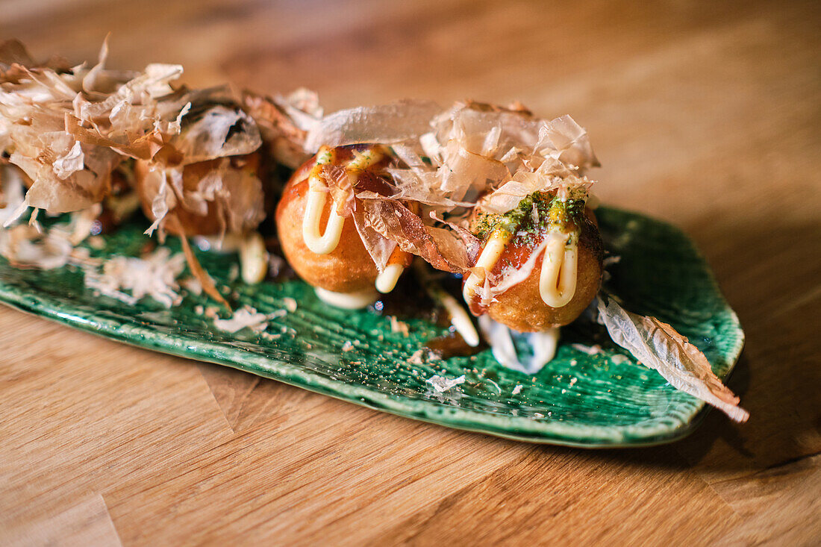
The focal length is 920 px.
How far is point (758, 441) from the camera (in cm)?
24.0
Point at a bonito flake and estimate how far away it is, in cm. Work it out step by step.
Pixel: (668, 357)
Edge pixels: (599, 302), (748, 416)
Size in pixels = √((748 − 599)² + (416 − 302)²) = 188 px
Real size ≈ 4.9 cm
Depth = focal length × real size / size in pixels = 920 × 4.9 / 188 = 24.0 cm
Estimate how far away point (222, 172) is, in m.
0.272
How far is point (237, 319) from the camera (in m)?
0.269
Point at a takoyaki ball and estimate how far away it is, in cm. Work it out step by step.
Pixel: (328, 230)
Edge pixels: (312, 157), (339, 304)
Size in pixels = √((339 − 312)² + (304 − 157)²) = 149 px
Real size ≈ 4.2 cm
Depth = focal length × real size / size in pixels = 920 × 4.2 / 149 = 25.9 cm
